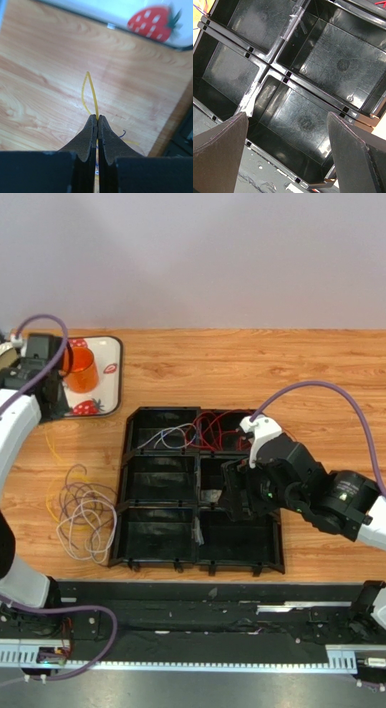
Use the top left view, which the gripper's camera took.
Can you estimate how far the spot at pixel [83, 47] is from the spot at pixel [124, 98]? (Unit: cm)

11.7 centimetres

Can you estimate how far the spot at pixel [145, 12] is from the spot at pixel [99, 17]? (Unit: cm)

7.7 centimetres

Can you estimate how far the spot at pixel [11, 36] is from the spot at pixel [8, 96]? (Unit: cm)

11.4 centimetres

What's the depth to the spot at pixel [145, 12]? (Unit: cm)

It's roughly 28.4 centimetres from the lens.

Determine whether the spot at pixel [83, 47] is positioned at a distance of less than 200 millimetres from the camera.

No

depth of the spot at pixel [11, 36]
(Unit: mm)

It's roughly 322 millimetres from the lens.

